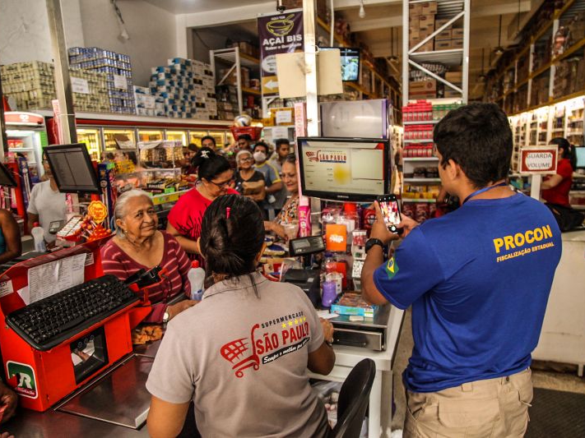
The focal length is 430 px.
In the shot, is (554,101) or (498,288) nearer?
(498,288)

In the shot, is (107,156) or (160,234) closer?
(160,234)

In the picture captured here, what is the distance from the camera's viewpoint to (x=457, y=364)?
4.76 ft

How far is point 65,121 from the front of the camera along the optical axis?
327 cm

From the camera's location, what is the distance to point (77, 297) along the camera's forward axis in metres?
1.69

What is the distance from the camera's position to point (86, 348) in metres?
1.92

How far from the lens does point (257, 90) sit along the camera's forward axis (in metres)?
11.6

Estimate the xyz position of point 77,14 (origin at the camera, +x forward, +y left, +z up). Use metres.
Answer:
(7.66, 3.78, 3.61)

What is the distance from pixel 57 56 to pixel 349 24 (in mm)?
8831

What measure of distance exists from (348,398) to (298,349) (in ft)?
0.69

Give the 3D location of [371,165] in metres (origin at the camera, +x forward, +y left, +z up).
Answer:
(2.41, -0.45, 0.30)

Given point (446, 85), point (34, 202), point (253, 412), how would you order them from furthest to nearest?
point (446, 85), point (34, 202), point (253, 412)

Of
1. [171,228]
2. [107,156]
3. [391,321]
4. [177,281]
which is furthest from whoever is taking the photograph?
[107,156]

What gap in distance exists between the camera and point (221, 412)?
4.13 ft

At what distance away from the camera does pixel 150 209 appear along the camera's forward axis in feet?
8.34

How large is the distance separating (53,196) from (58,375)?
3.61 meters

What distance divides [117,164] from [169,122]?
506 centimetres

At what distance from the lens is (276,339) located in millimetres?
1293

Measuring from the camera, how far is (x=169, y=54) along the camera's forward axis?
34.1 ft

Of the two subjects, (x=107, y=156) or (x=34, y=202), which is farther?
(x=107, y=156)

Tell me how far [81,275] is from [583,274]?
129 inches

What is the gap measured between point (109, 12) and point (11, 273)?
8612mm

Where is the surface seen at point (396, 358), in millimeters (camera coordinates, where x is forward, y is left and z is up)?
(3578, -882, -1180)
